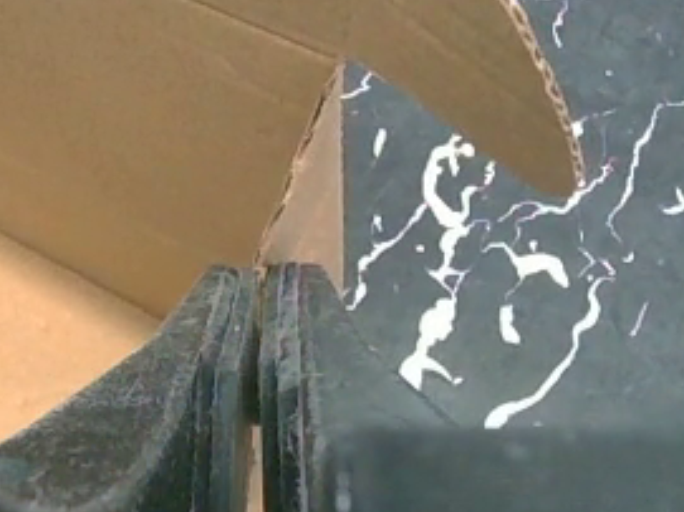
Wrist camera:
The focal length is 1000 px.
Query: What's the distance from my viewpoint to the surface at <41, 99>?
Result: 204 mm.
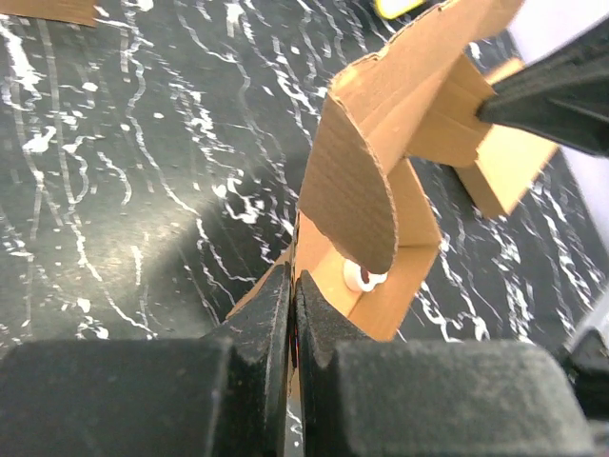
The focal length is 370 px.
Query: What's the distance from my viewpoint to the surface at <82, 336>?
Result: 234 mm.
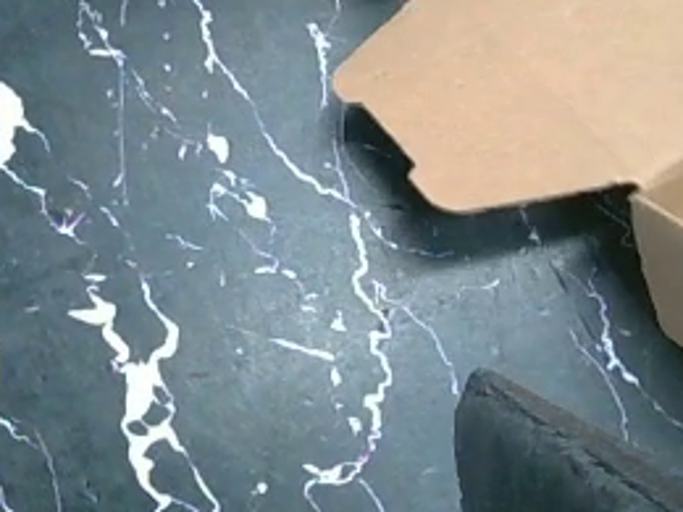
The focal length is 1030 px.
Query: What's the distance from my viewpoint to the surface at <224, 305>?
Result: 302 mm.
